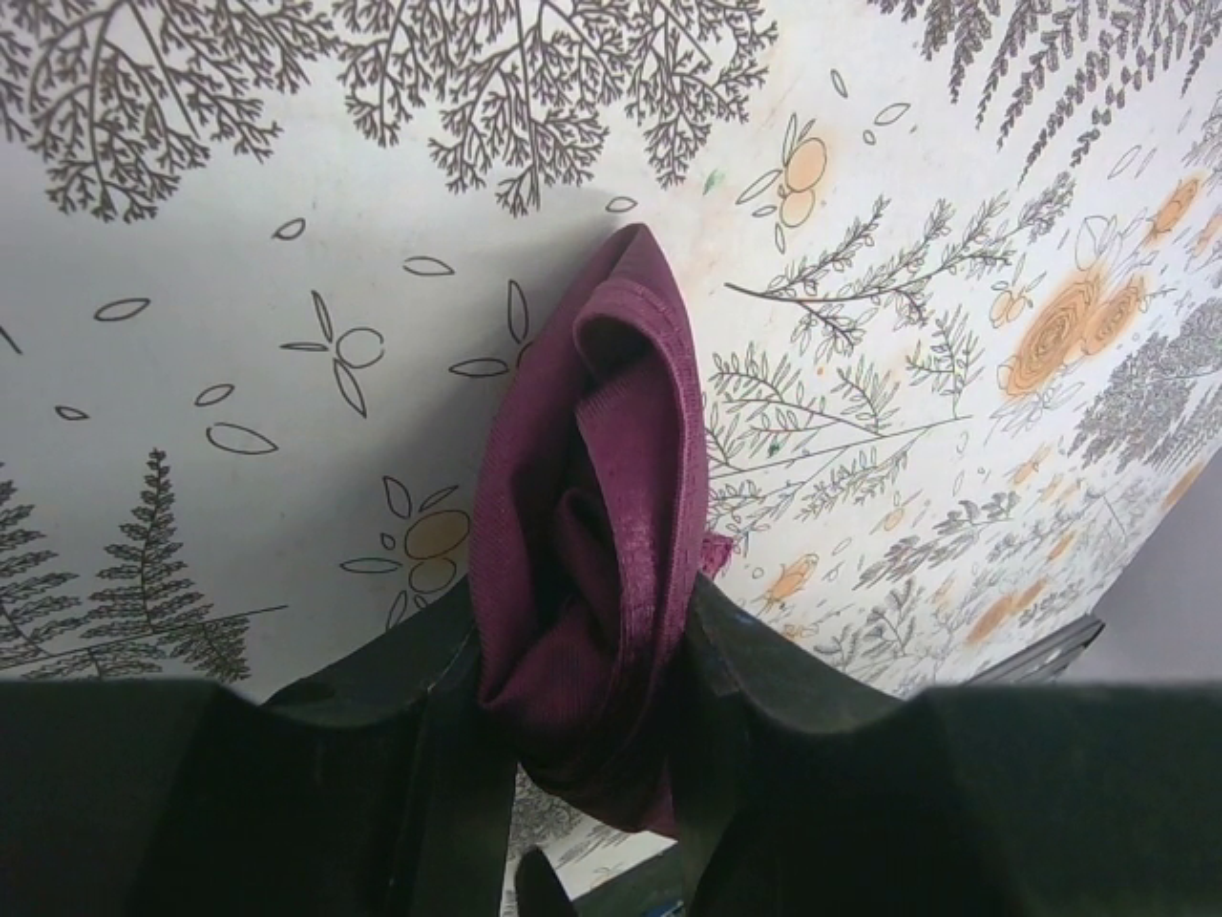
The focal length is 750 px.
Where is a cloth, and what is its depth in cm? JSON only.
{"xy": [592, 495], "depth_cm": 11.1}
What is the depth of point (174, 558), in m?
0.109
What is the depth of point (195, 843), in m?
0.032
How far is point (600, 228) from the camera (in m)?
0.118
